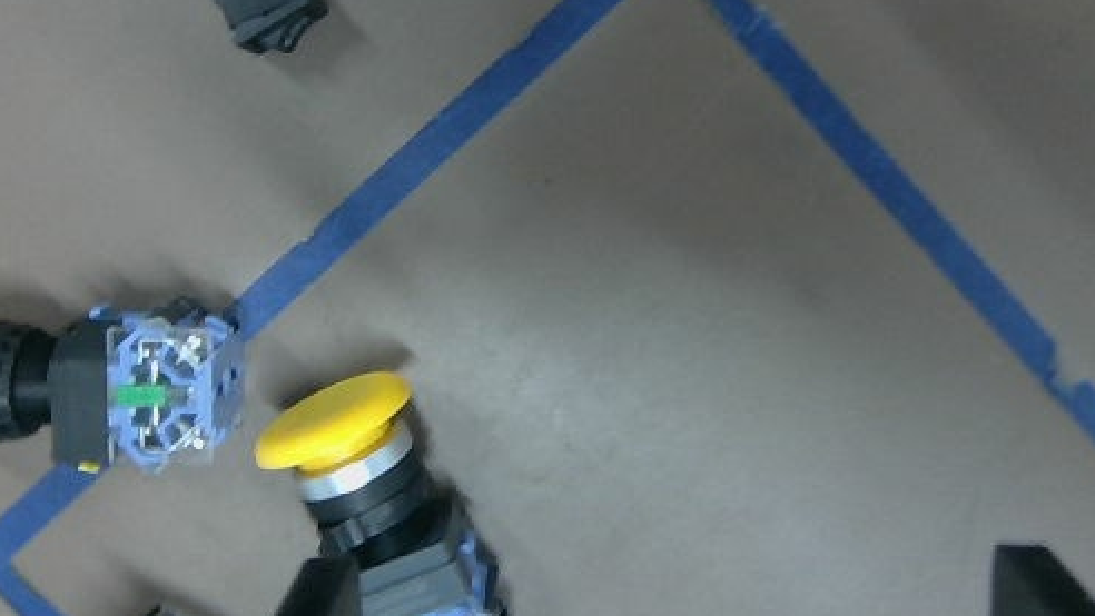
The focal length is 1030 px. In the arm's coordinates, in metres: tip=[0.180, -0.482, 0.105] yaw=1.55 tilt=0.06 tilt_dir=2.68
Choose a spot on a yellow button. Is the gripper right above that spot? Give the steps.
Yellow button: pixel (337, 423)
Spot straight below the gripper: (628, 398)
Offset right in the image ~ -0.068 m
Offset up in the image ~ 0.005 m, after correcting for the viewing angle (in raw pixels, the point is below the landing spot)
Image right, in the arm's axes = (cos(yaw), sin(yaw)) = (cos(1.55), sin(1.55)) = (0.021, 1.000)
Image up, in the arm's axes = (-sin(yaw), cos(yaw)) = (-1.000, 0.021)
Move = offset right * image right + offset up * image up = -0.068 * (0.021, 1.000) + 0.005 * (-1.000, 0.021) = (-0.006, -0.068) m
Target = tip + move = (0.180, -0.482) + (-0.006, -0.068) = (0.174, -0.550) m
Distance to move = sqrt((-0.006)**2 + (-0.068)**2) = 0.068 m
Lined up (within 0.02 m)? 0.068 >= 0.02, so no
